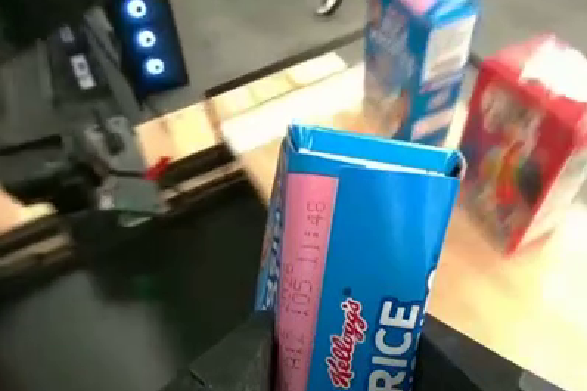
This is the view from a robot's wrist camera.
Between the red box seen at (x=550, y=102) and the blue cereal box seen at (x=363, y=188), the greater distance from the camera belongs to the red box.
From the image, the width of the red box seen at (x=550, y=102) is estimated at 0.08 m.
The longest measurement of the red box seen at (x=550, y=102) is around 0.12 m.
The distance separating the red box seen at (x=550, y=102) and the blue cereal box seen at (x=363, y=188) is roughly 0.21 m.
